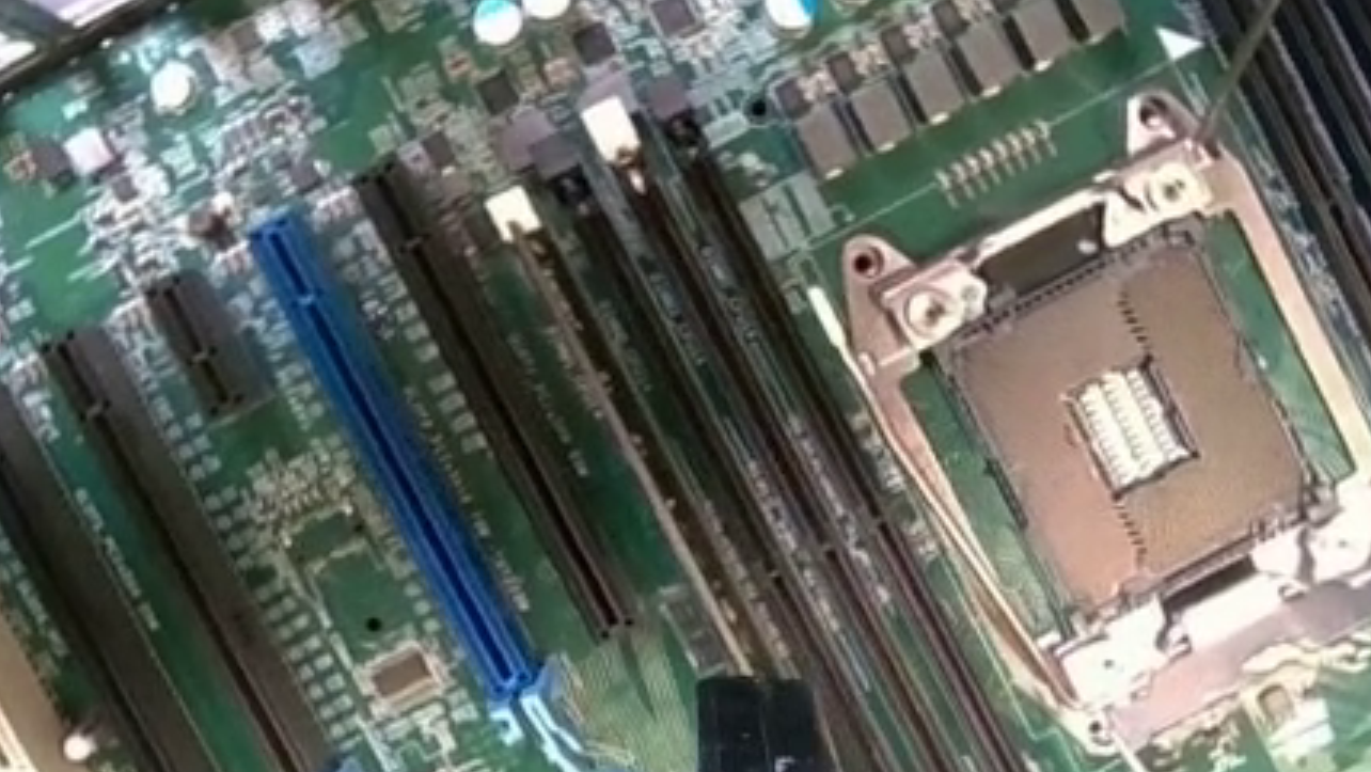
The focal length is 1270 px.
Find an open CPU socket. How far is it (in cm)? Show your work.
Location: (1129, 427)
Endpoints: (1026, 220), (1255, 678)
Size in the image = √((1255 - 1026)² + (678 - 220)²) = 512 px
Real size ≈ 9.0 cm
Depth = focal length · real size / size in the image = 1270 · 9.0 / 512 = 22.3 cm
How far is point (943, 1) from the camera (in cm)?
21.9
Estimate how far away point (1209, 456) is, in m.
0.221
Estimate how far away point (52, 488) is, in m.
0.220
